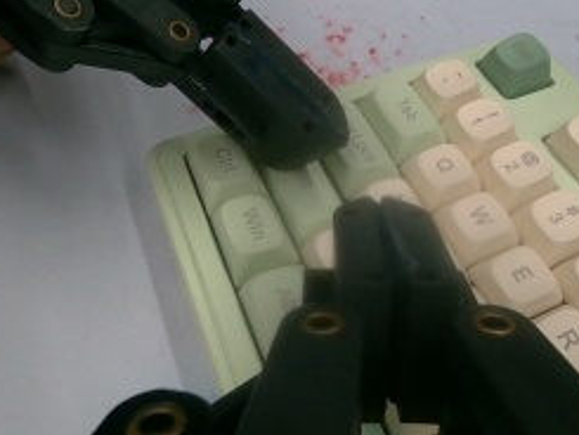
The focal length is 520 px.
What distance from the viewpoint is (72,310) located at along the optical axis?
0.151 metres

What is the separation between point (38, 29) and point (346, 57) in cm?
13.5

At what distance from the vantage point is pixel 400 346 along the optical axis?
3.00 inches

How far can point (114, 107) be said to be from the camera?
19.7 cm

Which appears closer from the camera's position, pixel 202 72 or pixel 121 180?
pixel 202 72

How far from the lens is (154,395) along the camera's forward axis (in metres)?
0.063

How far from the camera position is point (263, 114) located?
127 millimetres

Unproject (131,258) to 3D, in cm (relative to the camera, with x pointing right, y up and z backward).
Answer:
(-4.7, -1.3, -16.0)

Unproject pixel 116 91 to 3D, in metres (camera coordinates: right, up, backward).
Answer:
(-0.065, 0.048, -0.202)

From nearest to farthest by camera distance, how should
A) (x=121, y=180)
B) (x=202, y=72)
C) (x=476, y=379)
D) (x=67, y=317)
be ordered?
(x=476, y=379), (x=202, y=72), (x=67, y=317), (x=121, y=180)

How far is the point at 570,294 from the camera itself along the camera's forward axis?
12.0cm

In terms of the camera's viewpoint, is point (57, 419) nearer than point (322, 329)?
No

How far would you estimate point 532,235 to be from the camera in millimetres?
129

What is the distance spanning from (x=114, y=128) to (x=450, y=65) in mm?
119

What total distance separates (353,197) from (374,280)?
0.064 meters

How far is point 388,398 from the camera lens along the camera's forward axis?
0.080 metres

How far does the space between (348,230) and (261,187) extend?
0.054 metres

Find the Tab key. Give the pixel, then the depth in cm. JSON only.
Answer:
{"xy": [400, 109], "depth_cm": 15.4}
